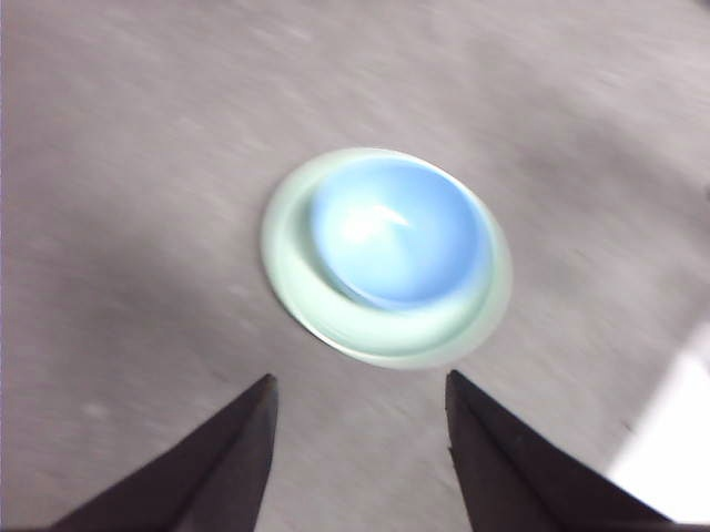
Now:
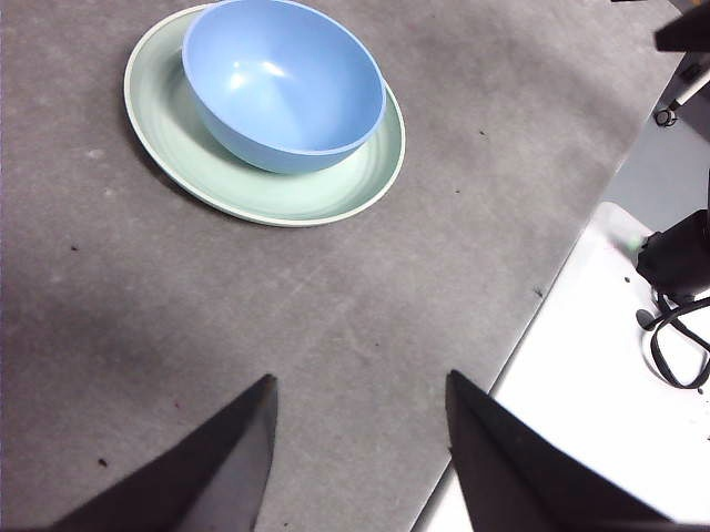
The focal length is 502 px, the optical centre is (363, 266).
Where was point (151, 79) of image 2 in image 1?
[286, 225]
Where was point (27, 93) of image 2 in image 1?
[191, 237]
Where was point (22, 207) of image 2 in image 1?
[184, 340]
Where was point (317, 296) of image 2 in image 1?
[412, 425]
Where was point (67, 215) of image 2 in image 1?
[216, 346]
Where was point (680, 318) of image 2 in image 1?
out of view
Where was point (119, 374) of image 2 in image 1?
hidden
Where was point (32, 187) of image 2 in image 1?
[192, 322]
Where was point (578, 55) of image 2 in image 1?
[692, 163]
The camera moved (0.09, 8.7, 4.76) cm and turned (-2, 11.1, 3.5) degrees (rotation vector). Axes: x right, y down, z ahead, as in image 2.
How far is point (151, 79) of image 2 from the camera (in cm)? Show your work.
Same point in image 1: (286, 225)
Lens distortion: small
Corrected for the turn = (286, 225) rotated by (2, -11.1, -3.5) degrees = (179, 213)
Shift in y = 213 - 79 = 134 px
Pixels from centre = 213 - 266 = -53 px
Depth = (focal length * move down - pixels from centre * move ahead) / shift = (502 * 8.7 - (-53) * 4.76) / 134 = (4367.4 - (-252.28)) / 134 = 4619.68 / 134 = 34.5 cm
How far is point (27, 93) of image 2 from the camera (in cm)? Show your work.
Same point in image 1: (191, 237)
Lens distortion: small
Corrected for the turn = (191, 237) rotated by (2, -11.1, -3.5) degrees = (70, 231)
Shift in y = 231 - 93 = 138 px
Pixels from centre = 231 - 266 = -35 px
Depth = (focal length * move down - pixels from centre * move ahead) / shift = (502 * 8.7 - (-35) * 4.76) / 138 = (4367.4 - (-166.6)) / 138 = 4534 / 138 = 32.9 cm
